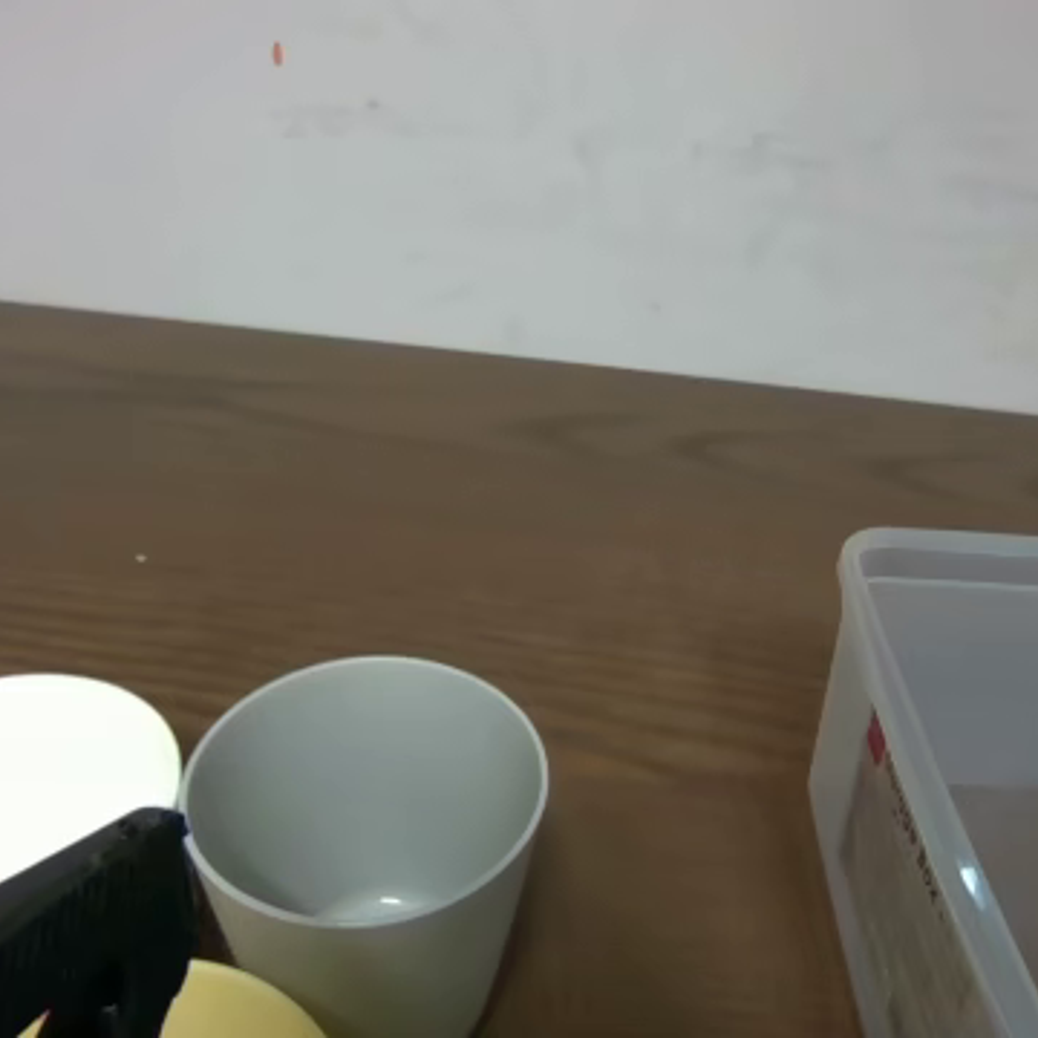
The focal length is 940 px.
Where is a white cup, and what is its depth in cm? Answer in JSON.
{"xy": [367, 777], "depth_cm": 24.7}
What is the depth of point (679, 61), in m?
0.50
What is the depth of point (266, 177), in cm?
54.2
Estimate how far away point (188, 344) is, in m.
0.56
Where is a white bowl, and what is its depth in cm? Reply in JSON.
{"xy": [1, 765], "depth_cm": 21.8}
